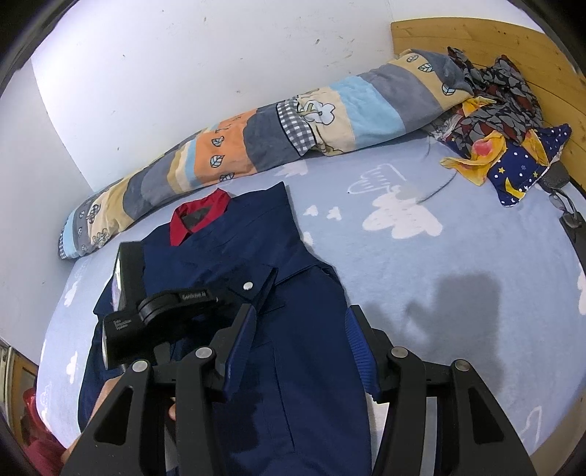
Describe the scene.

A black two-fingered gripper reaches over a bed with a pale blue patterned sheet, where a dark navy garment with a red collar is spread out. A long padded patchwork piece runs along the white wall. Patterned fabrics are piled in the far corner by a wooden board.

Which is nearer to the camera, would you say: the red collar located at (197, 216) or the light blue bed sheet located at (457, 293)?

The light blue bed sheet

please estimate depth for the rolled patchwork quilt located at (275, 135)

47.4 centimeters

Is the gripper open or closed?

Open

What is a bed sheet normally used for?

It covers a mattress so that people can sleep on it comfortably.

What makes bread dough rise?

Yeast

